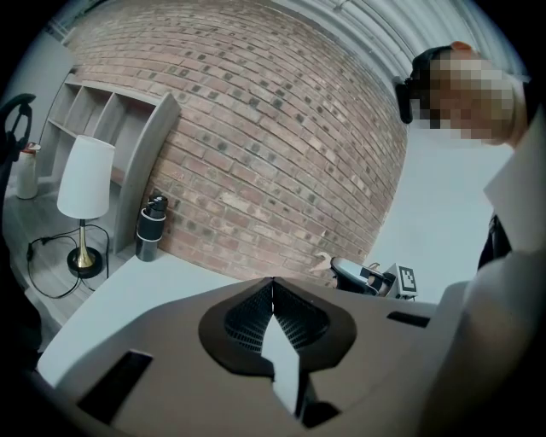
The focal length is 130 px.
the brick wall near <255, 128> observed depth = 46.7 cm.
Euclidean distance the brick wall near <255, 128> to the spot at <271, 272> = 68.3 cm.
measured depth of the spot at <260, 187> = 52.9 cm.
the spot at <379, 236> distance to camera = 82.4 cm.
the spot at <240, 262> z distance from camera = 58.5 cm.
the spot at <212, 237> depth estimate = 52.6 cm.
